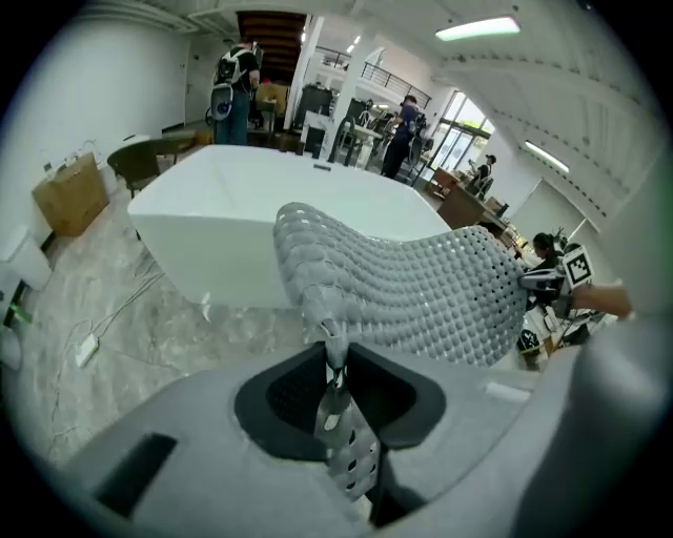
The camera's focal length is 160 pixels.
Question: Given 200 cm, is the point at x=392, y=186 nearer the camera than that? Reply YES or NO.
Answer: YES

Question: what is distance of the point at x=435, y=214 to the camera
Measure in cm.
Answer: Its depth is about 88.9 cm.

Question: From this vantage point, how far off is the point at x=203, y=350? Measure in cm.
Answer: It's roughly 57.1 cm from the lens.

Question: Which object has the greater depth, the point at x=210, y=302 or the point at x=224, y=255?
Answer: The point at x=210, y=302 is the more distant one.

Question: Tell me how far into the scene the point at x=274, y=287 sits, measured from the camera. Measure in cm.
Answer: Around 68.3 cm.

